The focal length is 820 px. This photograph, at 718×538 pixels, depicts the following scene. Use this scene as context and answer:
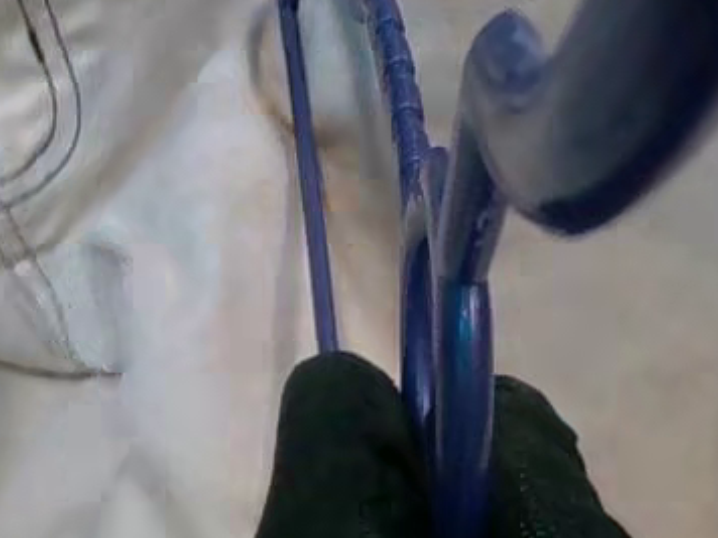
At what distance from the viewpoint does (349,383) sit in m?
0.078

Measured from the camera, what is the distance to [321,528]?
0.061m

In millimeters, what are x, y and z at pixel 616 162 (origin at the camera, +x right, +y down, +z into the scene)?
(17, -7, 56)

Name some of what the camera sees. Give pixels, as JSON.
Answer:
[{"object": "blue hanger", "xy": [408, 160]}]

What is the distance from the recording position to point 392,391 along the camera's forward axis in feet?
0.260

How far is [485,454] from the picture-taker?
6.7cm

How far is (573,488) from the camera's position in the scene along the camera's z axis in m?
0.067

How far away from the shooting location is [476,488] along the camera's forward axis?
0.066 m

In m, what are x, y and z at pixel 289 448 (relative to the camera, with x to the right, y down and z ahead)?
(-0.006, 0.016, 0.072)

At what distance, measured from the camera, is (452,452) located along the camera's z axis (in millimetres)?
67

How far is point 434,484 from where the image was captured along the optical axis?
0.067 m
